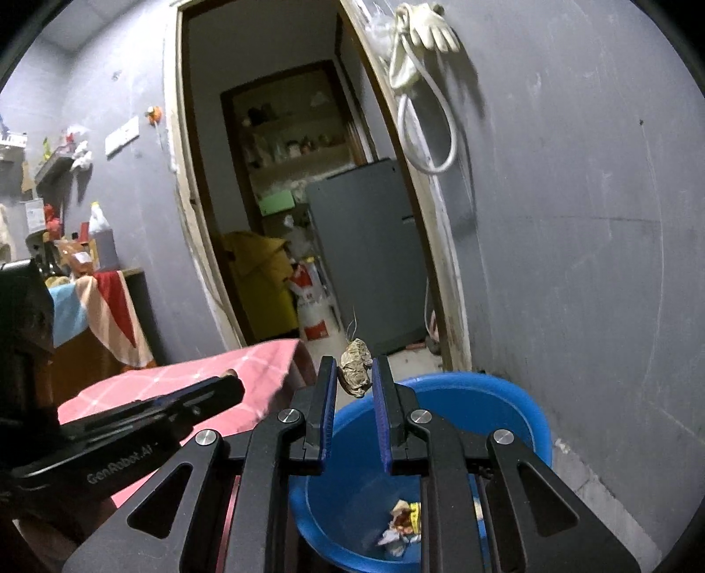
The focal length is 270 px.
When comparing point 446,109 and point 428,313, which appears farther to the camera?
point 428,313

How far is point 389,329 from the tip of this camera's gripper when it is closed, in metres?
1.10

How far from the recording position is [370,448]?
0.33 meters

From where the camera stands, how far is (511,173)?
495mm

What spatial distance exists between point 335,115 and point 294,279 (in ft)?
4.26

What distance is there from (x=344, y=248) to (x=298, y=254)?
0.73m

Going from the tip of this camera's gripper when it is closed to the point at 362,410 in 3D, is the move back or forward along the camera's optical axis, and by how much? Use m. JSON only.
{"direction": "forward", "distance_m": 0.209}

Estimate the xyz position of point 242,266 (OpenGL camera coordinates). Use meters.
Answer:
(-0.677, 0.176, -1.611)

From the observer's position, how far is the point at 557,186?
0.37 meters

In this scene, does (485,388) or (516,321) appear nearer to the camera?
(485,388)

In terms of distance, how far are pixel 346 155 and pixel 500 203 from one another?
5.116ft

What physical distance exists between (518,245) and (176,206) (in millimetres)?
959

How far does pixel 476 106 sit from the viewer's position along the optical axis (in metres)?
0.50

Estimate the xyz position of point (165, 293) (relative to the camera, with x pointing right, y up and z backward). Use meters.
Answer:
(-0.590, 0.002, -0.719)

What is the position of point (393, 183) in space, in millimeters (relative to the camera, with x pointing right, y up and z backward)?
(187, 473, -1085)

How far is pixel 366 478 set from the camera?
0.32 metres

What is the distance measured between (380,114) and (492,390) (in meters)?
1.51

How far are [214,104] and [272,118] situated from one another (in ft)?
1.75

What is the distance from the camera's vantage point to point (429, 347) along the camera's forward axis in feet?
3.92

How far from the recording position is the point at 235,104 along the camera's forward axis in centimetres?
165.5

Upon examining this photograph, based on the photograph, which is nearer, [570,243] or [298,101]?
[570,243]

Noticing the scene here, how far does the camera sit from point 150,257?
689 millimetres

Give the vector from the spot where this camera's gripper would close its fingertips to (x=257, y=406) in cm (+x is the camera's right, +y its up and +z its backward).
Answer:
(-9.4, -7.7, -11.5)

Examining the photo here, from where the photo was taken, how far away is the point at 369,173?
3.472 ft

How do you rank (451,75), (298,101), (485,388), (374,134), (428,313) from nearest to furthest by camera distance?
(485,388), (451,75), (428,313), (374,134), (298,101)

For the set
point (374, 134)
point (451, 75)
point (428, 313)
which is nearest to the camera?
point (451, 75)

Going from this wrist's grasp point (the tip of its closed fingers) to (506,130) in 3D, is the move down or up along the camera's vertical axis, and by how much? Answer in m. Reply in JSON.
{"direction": "up", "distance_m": 0.396}
